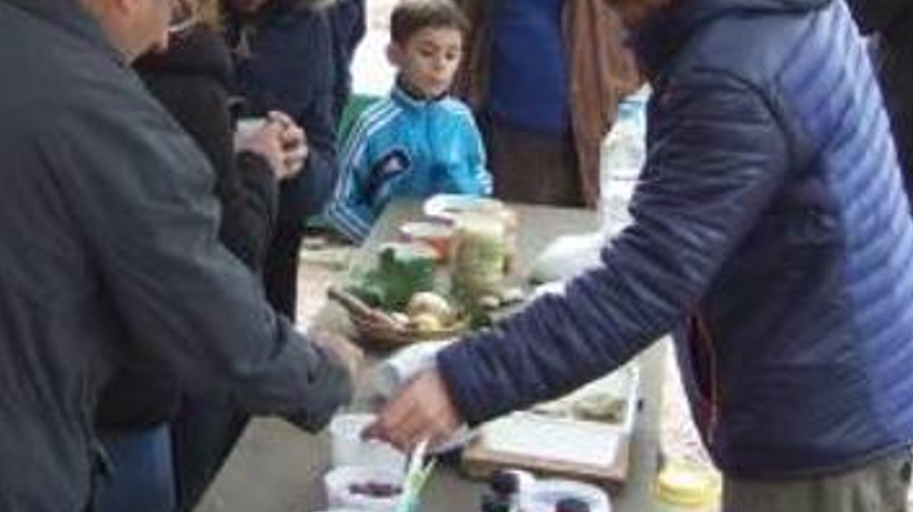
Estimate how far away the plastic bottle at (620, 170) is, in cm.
486.7
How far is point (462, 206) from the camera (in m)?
4.527
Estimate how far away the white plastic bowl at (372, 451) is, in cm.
306.4
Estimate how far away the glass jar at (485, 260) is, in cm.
402.7
